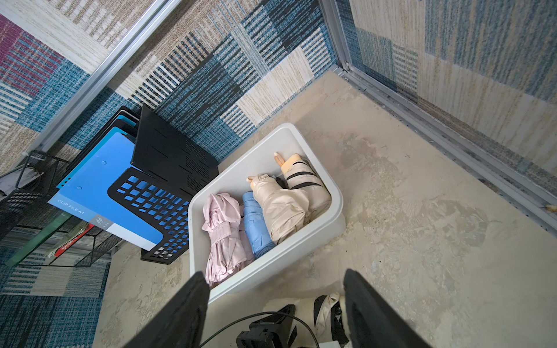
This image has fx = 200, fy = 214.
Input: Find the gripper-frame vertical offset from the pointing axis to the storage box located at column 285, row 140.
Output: Move 1.7 in down.
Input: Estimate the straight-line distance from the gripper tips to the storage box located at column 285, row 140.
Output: The storage box located at column 285, row 140 is 13.6 in away.
